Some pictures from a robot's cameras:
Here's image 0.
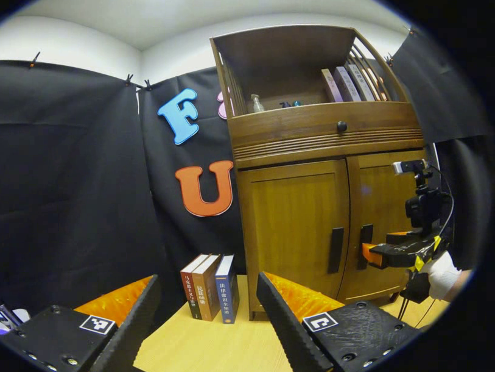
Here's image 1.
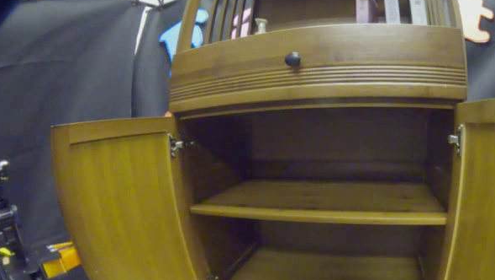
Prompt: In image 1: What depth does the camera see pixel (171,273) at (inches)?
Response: 20

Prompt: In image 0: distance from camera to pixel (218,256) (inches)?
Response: 25

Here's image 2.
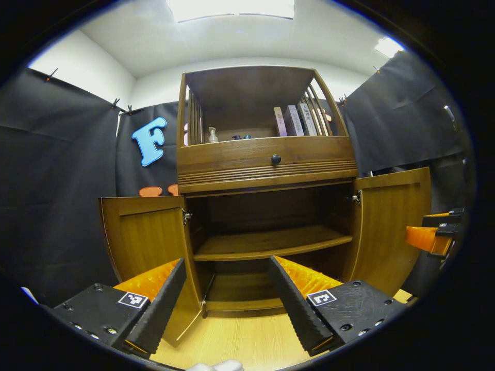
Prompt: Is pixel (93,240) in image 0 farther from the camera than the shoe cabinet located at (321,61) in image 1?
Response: yep

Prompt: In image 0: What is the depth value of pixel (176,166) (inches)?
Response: 38

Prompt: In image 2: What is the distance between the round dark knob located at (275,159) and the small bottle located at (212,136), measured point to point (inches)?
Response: 18

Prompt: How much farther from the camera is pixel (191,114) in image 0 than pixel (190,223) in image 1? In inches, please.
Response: 14

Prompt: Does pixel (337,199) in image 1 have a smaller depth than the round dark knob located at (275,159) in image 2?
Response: nope

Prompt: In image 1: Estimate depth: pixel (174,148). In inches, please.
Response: 22

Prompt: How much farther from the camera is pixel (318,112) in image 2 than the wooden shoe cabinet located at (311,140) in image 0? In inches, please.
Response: 6

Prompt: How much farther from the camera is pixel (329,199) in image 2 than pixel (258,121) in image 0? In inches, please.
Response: 7

